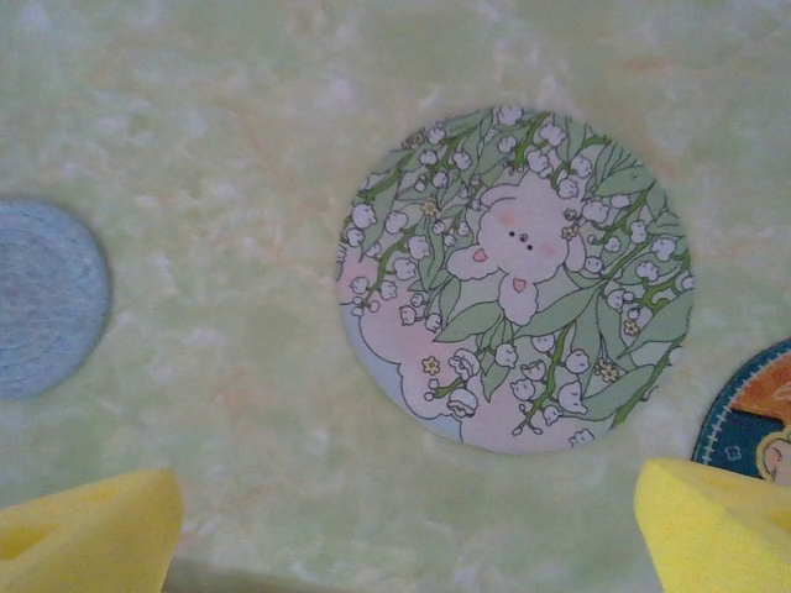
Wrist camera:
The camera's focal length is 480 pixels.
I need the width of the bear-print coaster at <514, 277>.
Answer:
7.1 inches
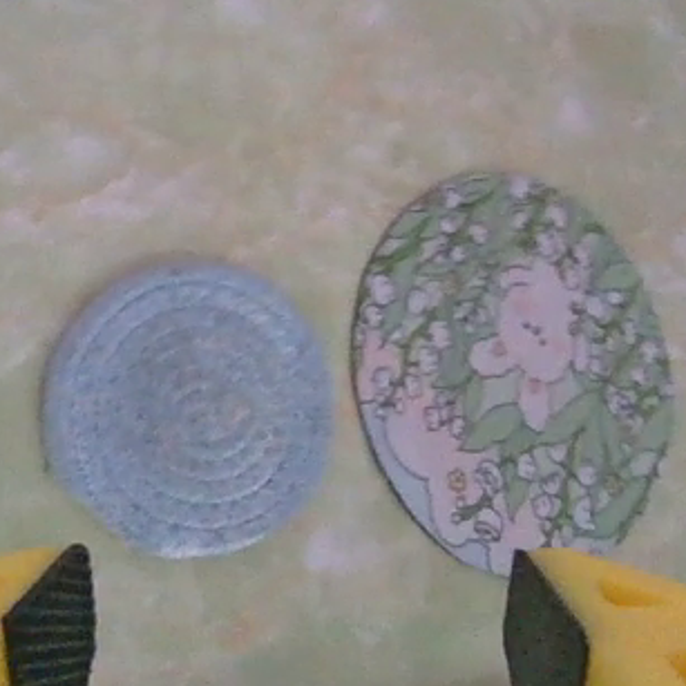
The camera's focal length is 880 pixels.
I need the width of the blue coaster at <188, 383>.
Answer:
4.2 inches
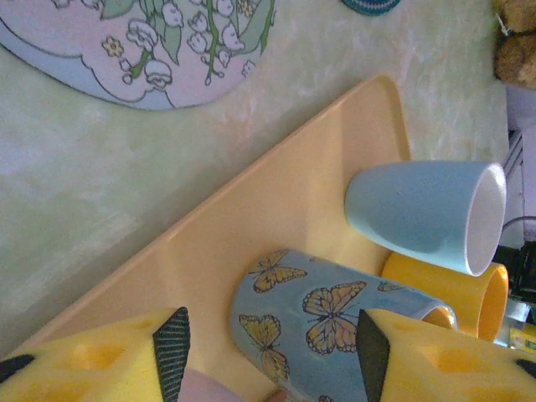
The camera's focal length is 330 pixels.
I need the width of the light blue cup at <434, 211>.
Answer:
2.9 inches
